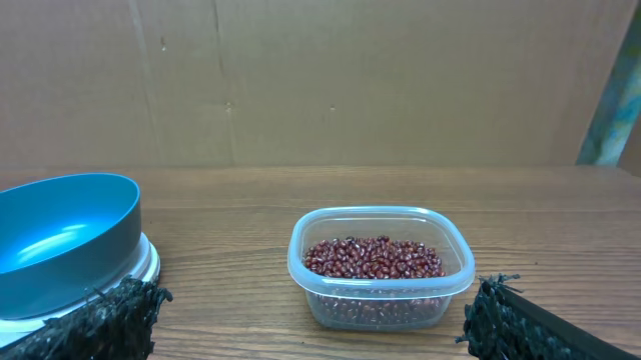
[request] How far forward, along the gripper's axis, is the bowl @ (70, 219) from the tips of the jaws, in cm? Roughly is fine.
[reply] 24 centimeters.
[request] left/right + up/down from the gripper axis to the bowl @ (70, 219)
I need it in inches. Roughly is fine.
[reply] 11 inches left / 5 inches down.
